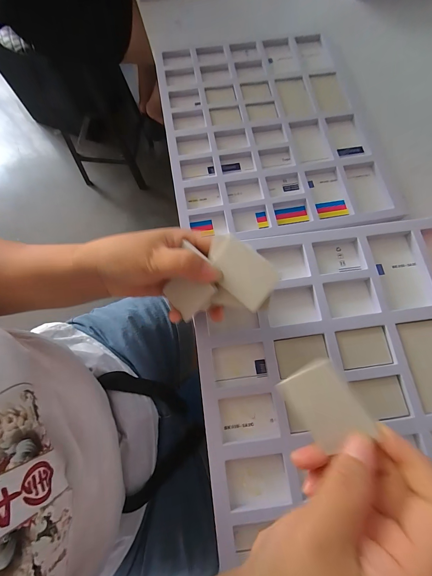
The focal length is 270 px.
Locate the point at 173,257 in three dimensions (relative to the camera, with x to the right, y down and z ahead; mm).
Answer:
(-33, -23, 210)

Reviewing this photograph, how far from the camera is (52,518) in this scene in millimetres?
175

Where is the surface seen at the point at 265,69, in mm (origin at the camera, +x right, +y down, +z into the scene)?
(94, -415, 514)

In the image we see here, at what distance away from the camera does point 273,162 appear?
45.6cm

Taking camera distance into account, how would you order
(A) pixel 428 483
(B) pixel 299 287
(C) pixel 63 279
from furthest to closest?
(B) pixel 299 287
(C) pixel 63 279
(A) pixel 428 483

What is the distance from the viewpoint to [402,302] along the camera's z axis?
29.4 cm

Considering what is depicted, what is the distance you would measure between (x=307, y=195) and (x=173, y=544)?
52.5 cm

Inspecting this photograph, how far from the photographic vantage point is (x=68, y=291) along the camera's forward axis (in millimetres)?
250

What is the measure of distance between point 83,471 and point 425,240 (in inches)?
17.16

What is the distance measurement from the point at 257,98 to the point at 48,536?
2.030 ft

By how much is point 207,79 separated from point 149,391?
549 millimetres

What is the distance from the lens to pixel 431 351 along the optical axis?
11.11 inches

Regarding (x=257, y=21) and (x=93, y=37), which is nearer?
(x=257, y=21)

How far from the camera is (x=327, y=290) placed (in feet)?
0.982

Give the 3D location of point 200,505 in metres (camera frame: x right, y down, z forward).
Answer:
(-0.022, 0.309, 0.385)

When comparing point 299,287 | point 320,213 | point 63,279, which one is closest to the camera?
point 63,279

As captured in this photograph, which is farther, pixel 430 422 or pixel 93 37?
pixel 93 37

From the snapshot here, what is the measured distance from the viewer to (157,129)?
1203mm

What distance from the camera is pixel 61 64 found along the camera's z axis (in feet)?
3.223

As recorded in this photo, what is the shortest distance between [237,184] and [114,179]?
1058 mm

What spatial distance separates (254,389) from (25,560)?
0.632 feet

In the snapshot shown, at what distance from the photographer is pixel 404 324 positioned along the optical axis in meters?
0.288

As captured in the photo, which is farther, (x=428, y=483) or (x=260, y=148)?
(x=260, y=148)
